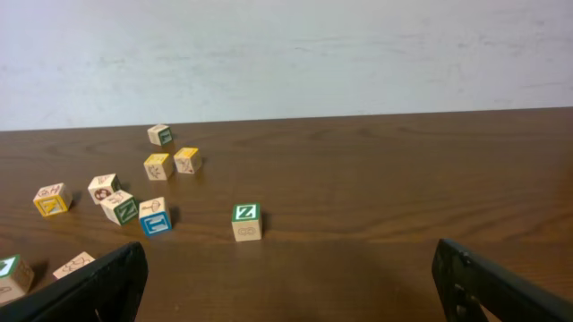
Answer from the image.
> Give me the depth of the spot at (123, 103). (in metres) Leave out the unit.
0.625
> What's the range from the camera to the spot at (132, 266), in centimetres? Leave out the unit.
8.8
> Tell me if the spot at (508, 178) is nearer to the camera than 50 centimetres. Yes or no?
yes
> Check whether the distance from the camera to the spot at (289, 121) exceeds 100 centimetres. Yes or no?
no
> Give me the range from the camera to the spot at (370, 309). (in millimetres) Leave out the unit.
251
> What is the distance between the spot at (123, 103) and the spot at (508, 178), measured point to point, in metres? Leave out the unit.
0.709
